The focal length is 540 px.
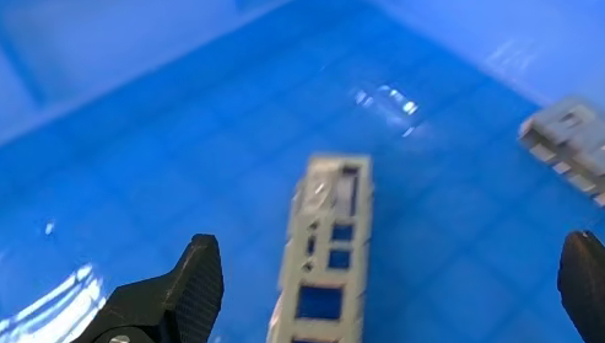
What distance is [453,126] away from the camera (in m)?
0.256

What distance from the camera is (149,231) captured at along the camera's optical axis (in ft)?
0.748

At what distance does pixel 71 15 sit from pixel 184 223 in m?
0.108

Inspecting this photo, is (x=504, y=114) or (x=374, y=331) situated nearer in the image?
(x=374, y=331)

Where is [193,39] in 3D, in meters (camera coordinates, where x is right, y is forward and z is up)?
(-0.057, 0.302, 0.070)

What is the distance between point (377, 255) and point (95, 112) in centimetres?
15.9

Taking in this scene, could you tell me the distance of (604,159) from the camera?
0.220m

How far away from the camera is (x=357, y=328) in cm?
17.1

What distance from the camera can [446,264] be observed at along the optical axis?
0.675ft

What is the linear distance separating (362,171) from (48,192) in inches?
5.48

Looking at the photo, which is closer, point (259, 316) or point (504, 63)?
point (259, 316)

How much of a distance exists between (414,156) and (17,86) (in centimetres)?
18.2

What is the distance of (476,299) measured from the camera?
0.640ft

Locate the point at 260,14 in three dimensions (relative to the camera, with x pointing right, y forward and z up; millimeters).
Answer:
(-23, 321, 90)

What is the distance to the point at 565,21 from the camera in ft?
0.785

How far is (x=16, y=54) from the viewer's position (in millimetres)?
250

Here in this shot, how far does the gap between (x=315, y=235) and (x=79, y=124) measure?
14.6 cm

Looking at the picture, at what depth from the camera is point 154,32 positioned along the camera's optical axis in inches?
11.26

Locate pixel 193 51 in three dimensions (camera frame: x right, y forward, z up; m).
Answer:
(-0.058, 0.304, 0.064)
